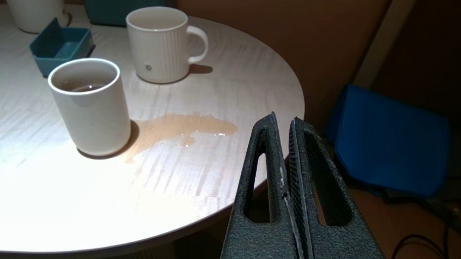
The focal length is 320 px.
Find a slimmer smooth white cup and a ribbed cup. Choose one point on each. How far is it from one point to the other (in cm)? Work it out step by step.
Slimmer smooth white cup: at (90, 107), depth: about 33.8 cm
Ribbed cup: at (160, 43), depth: about 47.7 cm
Offset across the image: about 11.5 cm
Depth offset = 47.7 - 33.8 = 13.9 cm
Distance = sqrt(offset across the image^2 + depth offset^2) = sqrt(11.5^2 + 13.9^2) = 18.0 cm
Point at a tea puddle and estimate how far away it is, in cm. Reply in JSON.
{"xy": [181, 127], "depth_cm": 45.3}
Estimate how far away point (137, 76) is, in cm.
53.8
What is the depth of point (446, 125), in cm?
80.3
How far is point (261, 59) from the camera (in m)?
0.62
